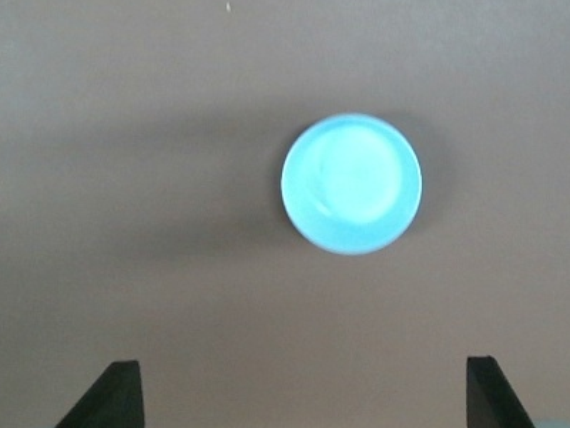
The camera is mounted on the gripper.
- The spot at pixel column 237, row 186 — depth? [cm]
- 52.0 centimeters.
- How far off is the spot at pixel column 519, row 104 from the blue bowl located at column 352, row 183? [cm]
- Around 16.4 centimeters, point to point.
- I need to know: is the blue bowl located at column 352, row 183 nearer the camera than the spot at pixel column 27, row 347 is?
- Yes
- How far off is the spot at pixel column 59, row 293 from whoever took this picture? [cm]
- 57.5 centimeters, roughly.
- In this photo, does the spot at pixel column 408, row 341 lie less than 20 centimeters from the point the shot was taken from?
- No
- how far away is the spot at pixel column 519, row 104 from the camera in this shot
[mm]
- 464 millimeters, roughly.
